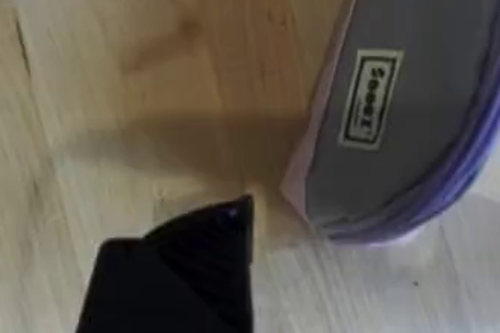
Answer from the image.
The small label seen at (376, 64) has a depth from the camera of 23 centimeters.
